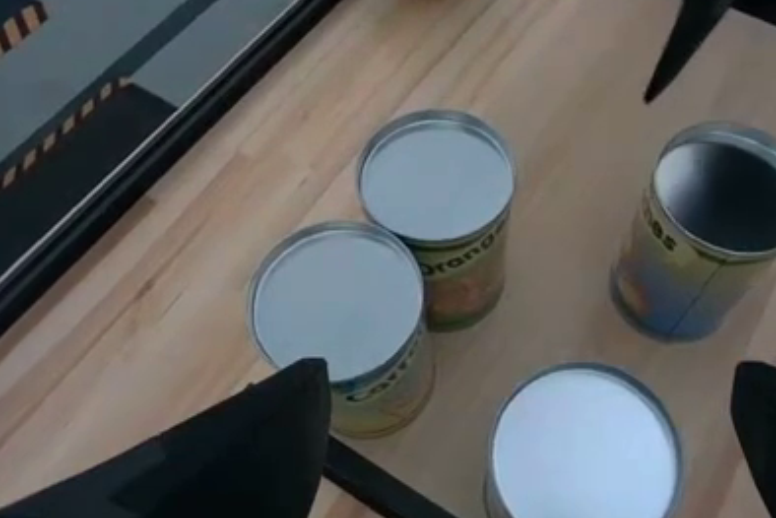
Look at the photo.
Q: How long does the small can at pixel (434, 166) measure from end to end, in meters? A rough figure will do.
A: About 0.10 meters.
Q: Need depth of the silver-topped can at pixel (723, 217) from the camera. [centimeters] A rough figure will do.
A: About 27 centimeters.
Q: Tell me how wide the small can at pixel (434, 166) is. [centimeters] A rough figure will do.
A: About 5 centimeters.
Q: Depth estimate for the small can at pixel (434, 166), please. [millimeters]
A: About 276 millimeters.
